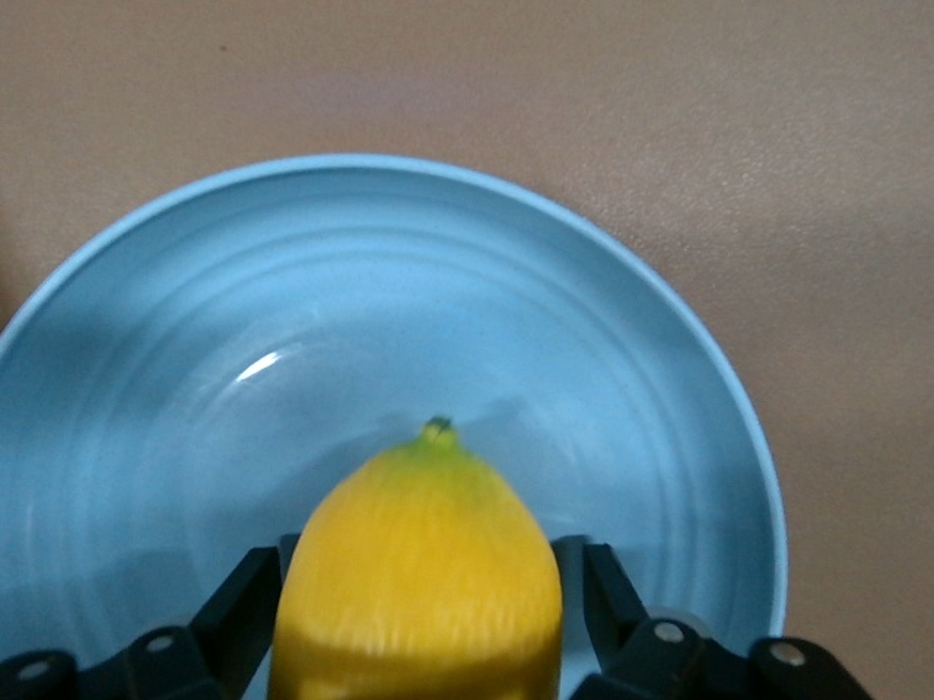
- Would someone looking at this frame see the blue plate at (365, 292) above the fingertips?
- Yes
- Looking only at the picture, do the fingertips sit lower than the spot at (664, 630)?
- No
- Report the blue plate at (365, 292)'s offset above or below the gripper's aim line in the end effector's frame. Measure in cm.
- 7.7 centimetres up
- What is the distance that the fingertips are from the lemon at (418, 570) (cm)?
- 6.3 centimetres
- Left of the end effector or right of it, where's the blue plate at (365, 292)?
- Left
